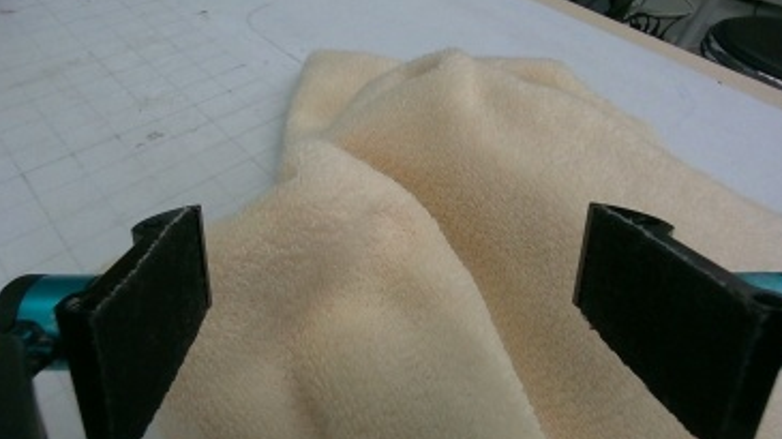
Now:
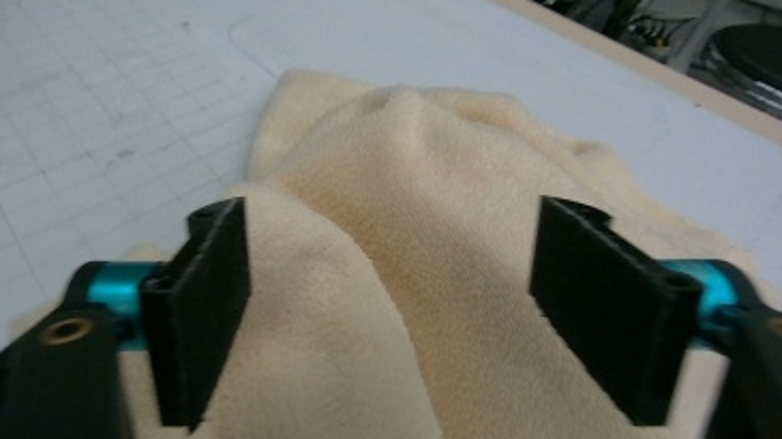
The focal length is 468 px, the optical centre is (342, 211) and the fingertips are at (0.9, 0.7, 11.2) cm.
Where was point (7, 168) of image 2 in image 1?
[36, 151]
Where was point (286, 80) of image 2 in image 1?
[313, 60]
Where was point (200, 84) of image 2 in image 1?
[224, 69]
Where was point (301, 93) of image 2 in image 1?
[331, 71]
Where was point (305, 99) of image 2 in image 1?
[337, 77]
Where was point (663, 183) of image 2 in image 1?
[695, 156]
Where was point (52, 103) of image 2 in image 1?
[76, 89]
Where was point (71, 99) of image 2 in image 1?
[95, 84]
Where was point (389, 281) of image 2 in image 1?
[453, 240]
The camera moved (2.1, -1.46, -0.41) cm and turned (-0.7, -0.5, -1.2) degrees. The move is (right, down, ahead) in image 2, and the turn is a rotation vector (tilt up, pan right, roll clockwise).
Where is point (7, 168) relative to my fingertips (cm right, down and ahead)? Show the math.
Match in image 1: (36, 151)
Lens distortion: small
Without the rotation = (36, 151) rotated by (0.7, 0.5, 1.2) degrees = (43, 139)
Shift in x = 43 - 7 = 36 px
Pixels from centre = 43 - 342 = -299 px
Depth = (focal length × move right - pixels from centre × move ahead) / shift = (468 × 2.1 - (-299) × (-0.41)) / 36 = (982.8 - 122.59) / 36 = 860.21 / 36 = 23.9 cm
Right of the camera ≈ -17.3 cm
Down from the camera ≈ -2.2 cm
Offset = (right, down, depth) - fingertips = (-17.3, -2.2, 23.9) - (0.9, 0.7, 11.2) = (-18.2, -2.9, 12.7) cm
If I closed now, would that point be between the fingertips? no
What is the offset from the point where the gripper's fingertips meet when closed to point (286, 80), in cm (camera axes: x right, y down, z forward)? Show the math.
Match in image 1: (313, 60)
Lens distortion: small
Without the rotation = (313, 60) rotated by (0.7, 0.5, 1.2) degrees = (320, 53)
Shift in x = 320 - 286 = 34 px
Pixels from centre = 320 - 342 = -22 px
Depth = (focal length × move right - pixels from centre × move ahead) / shift = (468 × 2.1 - (-22) × (-0.41)) / 34 = (982.8 - 9.02) / 34 = 973.78 / 34 = 28.6 cm
Right of the camera = (x - centre x) × depth / focal length = (286 - 342) × 28.6 / 468 = -3.4 cm
Down from the camera = (y - centre y) × depth / focal length = (80 - 211) × 28.6 / 468 = -8.0 cm
Offset = (right, down, depth) - fingertips = (-3.4, -8.0, 28.6) - (0.9, 0.7, 11.2) = (-4.3, -8.7, 17.4) cm
If I closed now, would that point be between the fingertips? no
